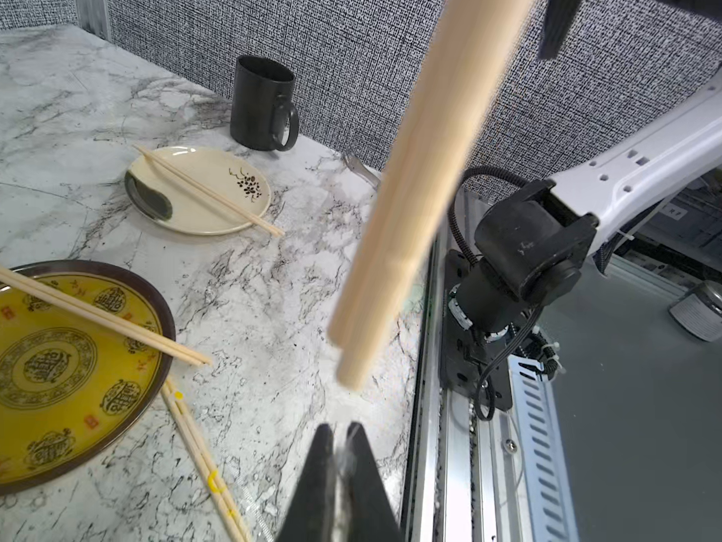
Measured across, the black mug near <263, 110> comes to 3.3 in.
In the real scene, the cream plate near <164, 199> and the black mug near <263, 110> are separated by 7.1 in, point to point.
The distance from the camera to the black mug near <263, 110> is 17.5 in.
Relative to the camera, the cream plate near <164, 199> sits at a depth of 13.7 in.
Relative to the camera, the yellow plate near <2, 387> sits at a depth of 7.9 in.
